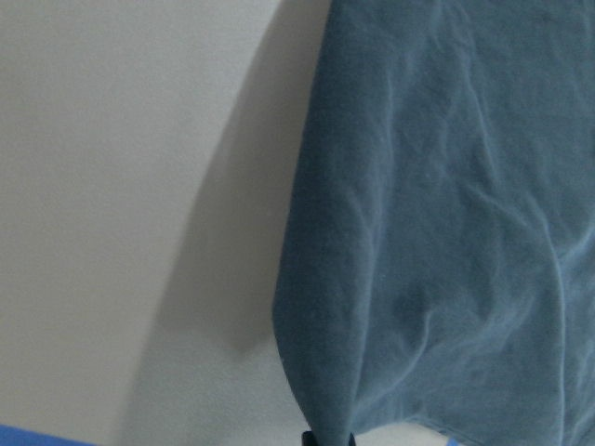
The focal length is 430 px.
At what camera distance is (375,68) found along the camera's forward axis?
17.7cm

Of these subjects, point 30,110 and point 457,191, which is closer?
point 30,110

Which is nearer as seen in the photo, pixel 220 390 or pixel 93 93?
pixel 93 93

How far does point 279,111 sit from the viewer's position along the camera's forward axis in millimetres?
168

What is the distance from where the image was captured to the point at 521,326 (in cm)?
24.4

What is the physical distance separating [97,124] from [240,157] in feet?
0.163

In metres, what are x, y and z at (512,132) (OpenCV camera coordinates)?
(0.113, -0.049, 0.227)

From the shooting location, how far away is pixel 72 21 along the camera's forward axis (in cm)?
13.4

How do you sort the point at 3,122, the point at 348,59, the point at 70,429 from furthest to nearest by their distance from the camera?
the point at 348,59 → the point at 70,429 → the point at 3,122

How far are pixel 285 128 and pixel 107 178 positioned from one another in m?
0.068

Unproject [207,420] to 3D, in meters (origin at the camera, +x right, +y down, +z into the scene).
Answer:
(-0.036, 0.079, 0.175)

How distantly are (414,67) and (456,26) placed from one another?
0.110ft

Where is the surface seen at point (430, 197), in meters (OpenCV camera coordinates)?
(0.063, -0.013, 0.206)

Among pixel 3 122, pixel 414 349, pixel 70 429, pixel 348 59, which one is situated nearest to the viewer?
pixel 3 122

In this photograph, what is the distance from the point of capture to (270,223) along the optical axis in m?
0.173

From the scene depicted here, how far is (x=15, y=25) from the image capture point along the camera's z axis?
0.128 meters

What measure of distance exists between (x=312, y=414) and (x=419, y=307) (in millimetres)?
79

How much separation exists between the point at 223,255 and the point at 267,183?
3.3 centimetres

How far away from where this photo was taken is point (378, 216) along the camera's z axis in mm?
181

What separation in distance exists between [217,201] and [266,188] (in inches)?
0.80

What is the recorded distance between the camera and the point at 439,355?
8.41 inches

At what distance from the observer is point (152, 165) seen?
151 mm
